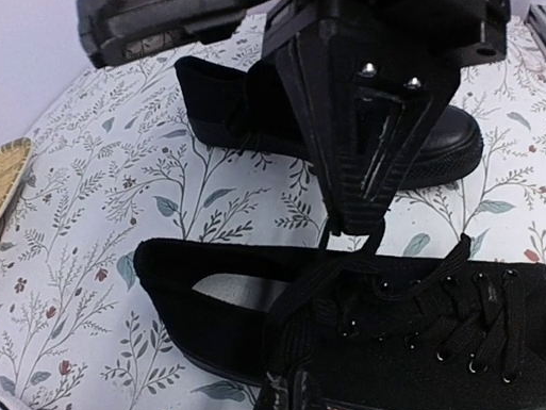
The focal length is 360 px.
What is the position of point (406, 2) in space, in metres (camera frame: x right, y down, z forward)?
(0.041, -0.063, 0.095)

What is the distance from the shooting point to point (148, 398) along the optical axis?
7.42 inches

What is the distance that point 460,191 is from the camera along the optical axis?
231 millimetres

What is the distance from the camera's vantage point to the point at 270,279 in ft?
0.59

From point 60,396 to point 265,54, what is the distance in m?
0.25

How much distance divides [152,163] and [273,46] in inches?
8.54

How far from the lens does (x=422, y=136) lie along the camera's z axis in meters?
0.13

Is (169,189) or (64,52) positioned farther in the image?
(64,52)

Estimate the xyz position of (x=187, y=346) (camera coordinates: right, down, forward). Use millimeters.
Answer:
(-44, 72, 172)

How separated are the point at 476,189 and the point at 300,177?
13.1 cm

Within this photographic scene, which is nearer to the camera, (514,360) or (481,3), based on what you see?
(481,3)

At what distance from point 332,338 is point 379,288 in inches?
1.16

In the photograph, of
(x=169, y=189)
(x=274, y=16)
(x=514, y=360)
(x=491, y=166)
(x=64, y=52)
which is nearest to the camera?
(x=514, y=360)

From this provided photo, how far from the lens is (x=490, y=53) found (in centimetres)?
10.6

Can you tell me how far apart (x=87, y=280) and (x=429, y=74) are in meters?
0.27

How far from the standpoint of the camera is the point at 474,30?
10.0 cm

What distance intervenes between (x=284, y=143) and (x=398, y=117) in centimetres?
13.9

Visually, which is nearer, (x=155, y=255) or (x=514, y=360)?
(x=514, y=360)

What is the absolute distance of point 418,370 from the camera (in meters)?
0.14

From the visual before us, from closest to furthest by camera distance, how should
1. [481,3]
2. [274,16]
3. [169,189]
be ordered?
[481,3]
[274,16]
[169,189]

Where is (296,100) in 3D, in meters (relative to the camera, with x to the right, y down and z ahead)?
(0.009, -0.041, 0.140)

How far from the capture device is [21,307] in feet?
0.84

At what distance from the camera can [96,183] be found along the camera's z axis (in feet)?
1.09
